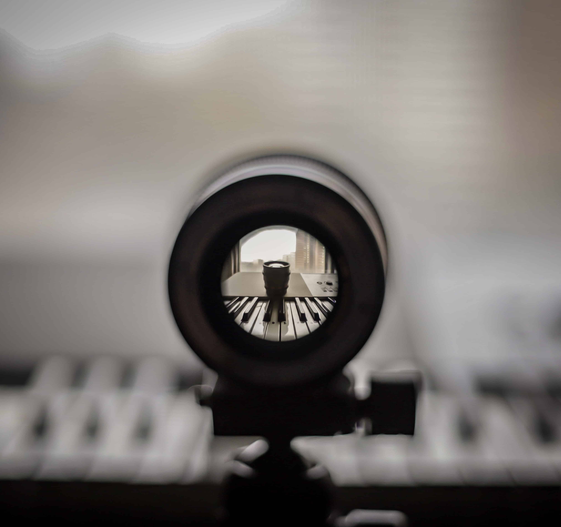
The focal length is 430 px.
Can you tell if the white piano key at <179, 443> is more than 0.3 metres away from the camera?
Nope.
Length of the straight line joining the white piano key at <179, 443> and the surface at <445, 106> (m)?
0.198 metres.
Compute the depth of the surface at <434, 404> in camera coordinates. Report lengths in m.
0.202 metres.
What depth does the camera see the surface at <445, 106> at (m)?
0.201 metres.
